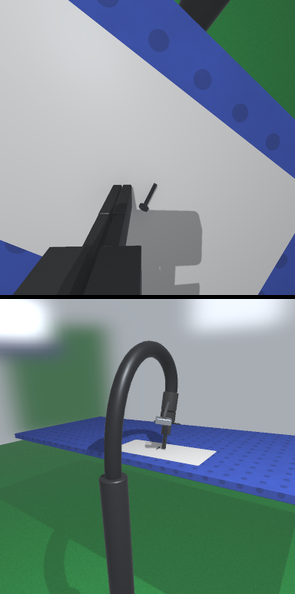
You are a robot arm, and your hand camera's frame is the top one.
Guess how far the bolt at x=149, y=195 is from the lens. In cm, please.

12.4 centimetres.

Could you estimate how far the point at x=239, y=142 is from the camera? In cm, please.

14.3 centimetres.

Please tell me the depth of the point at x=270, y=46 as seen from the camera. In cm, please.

114.2 centimetres.

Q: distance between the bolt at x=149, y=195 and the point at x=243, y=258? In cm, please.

14.7 centimetres.

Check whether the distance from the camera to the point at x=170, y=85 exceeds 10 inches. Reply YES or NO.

NO.

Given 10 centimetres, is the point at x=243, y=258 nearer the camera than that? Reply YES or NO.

NO.

